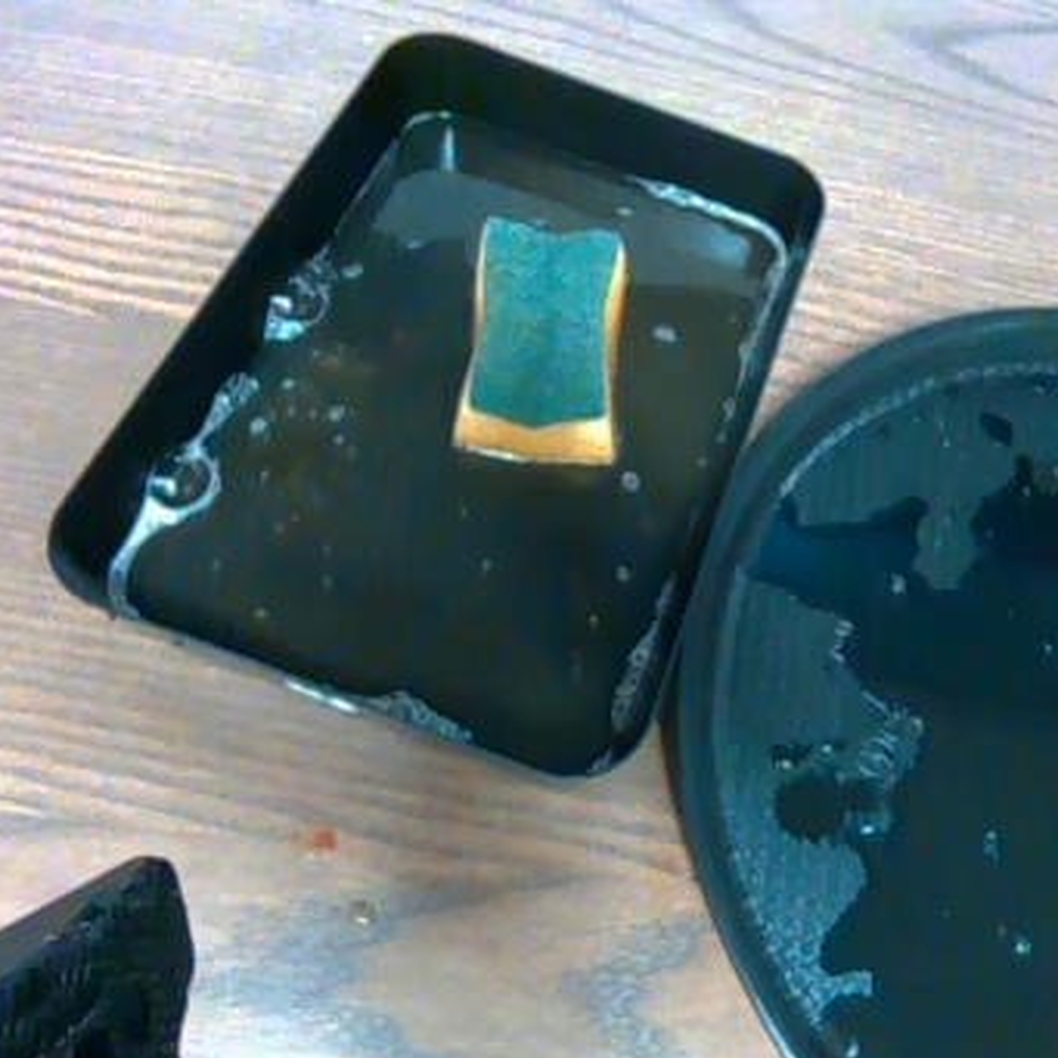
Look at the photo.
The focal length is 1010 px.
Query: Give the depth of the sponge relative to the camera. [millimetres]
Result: About 347 millimetres.
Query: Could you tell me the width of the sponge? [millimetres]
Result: About 51 millimetres.
